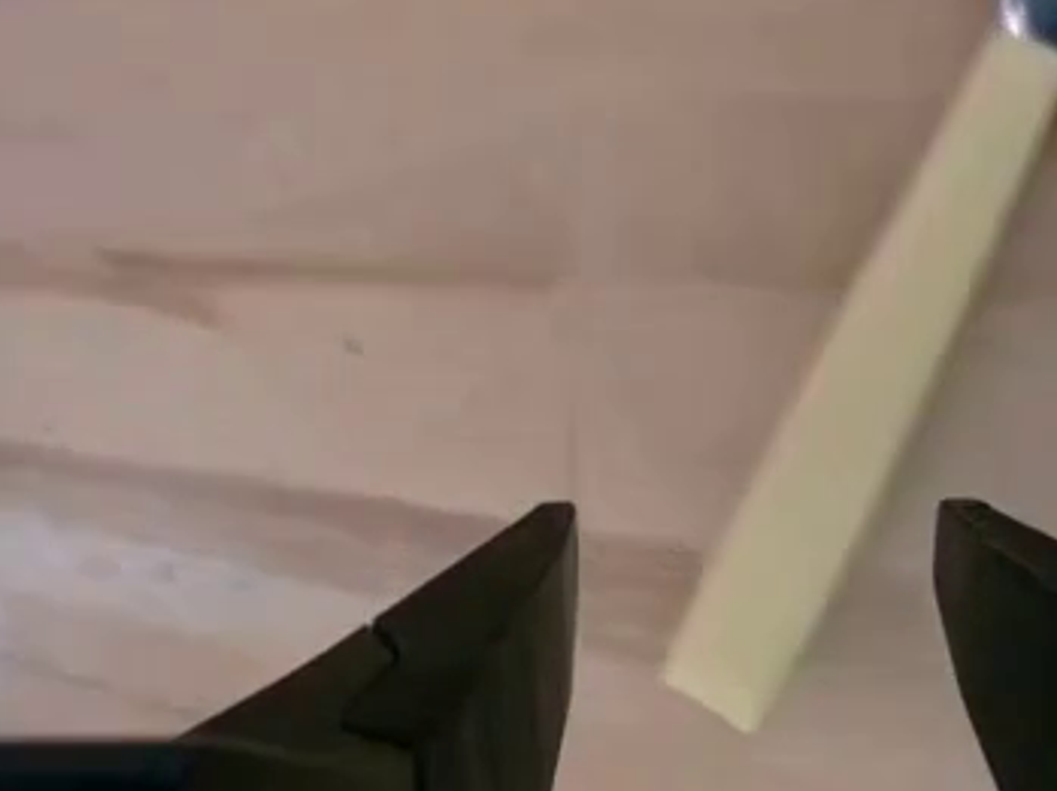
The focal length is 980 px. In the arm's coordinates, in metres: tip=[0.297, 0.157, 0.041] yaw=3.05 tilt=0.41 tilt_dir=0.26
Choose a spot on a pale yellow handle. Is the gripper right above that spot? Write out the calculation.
Pale yellow handle: pixel (873, 443)
Going straight down, the gripper lands at: (821, 415)
Gap right in the picture ≈ 0.008 m
Gap up in the picture ≈ -0.001 m
Picture right, in the arm's axes = (cos(yaw), sin(yaw)) = (cos(3.05), sin(3.05)) = (-0.996, 0.091)
Picture up, in the arm's axes = (-sin(yaw), cos(yaw)) = (-0.091, -0.996)
Move = gap right * picture right + gap up * picture up = 0.008 * (-0.996, 0.091) + (-0.001) * (-0.091, -0.996) = (-0.008, 0.002) m
Target = tip + move = (0.297, 0.157) + (-0.008, 0.002) = (0.289, 0.159) m
Distance to move = sqrt((-0.008)^2 + 0.002^2) = 0.008 m
Lined up (within 0.02 m)? 0.008 < 0.02, so yes
